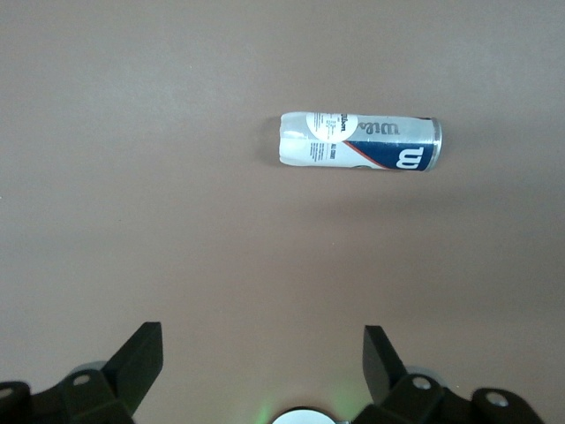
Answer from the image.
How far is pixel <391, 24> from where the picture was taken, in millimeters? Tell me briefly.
Pixel <391, 24> is at a depth of 478 mm.
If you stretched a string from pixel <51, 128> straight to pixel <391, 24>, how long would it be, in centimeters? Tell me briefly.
A straight line from pixel <51, 128> to pixel <391, 24> would be 53.3 cm long.
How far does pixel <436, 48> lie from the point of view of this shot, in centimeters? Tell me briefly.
From the lens, pixel <436, 48> is about 48.6 cm away.
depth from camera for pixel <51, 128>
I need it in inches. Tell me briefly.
Pixel <51, 128> appears at a camera distance of 20.8 in.
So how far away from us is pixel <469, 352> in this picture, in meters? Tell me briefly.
Along the camera's viewing axis, pixel <469, 352> is 0.630 m out.
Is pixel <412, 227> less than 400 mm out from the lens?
no
